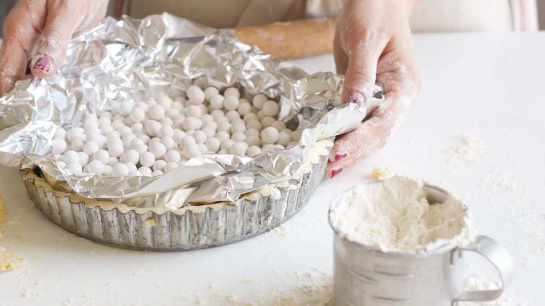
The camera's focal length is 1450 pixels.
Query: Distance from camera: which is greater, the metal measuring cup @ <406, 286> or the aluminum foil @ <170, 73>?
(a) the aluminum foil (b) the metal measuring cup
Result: a
